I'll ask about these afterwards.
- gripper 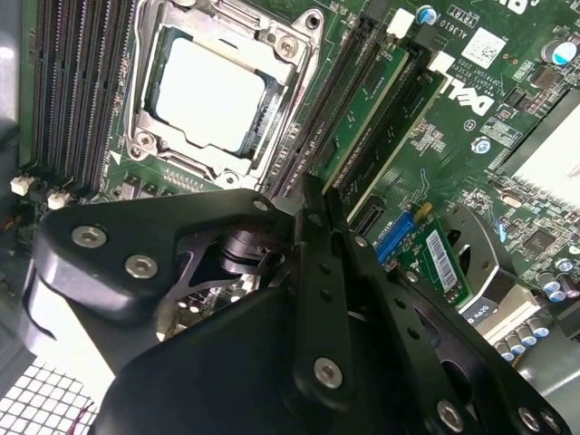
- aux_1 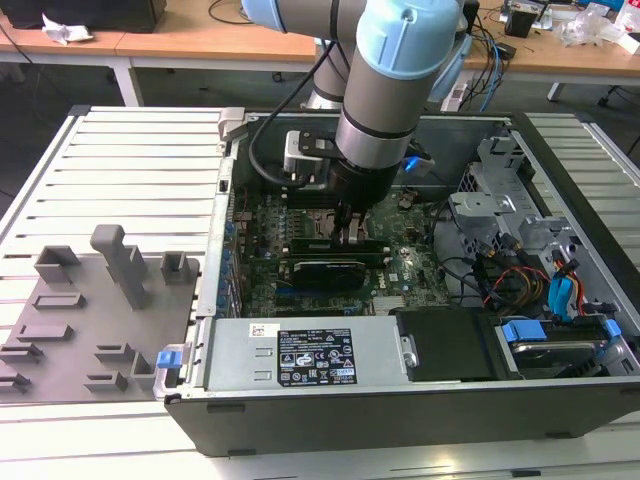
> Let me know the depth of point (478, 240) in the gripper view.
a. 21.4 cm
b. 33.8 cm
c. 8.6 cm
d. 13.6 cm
d. 13.6 cm
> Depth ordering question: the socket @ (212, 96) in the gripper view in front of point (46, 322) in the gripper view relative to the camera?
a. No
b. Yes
a. No
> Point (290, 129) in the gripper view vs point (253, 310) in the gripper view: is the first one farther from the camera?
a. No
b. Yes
b. Yes
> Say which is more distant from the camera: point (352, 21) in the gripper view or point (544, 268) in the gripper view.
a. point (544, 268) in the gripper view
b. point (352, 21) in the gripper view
a. point (544, 268) in the gripper view
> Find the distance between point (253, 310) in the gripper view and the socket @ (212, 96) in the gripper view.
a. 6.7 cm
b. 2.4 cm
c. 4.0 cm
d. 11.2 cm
d. 11.2 cm
